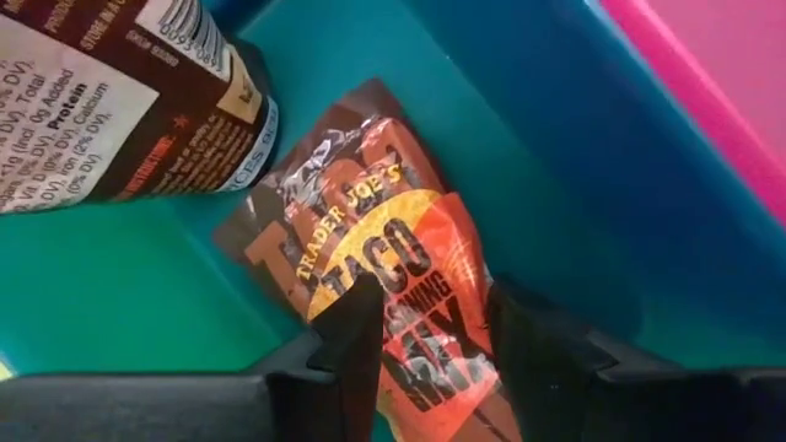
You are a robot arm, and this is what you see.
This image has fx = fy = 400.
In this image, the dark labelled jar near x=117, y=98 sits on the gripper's left.
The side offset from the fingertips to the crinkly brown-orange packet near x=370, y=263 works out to 0.02 meters left.
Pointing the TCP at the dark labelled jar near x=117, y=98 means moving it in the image up.
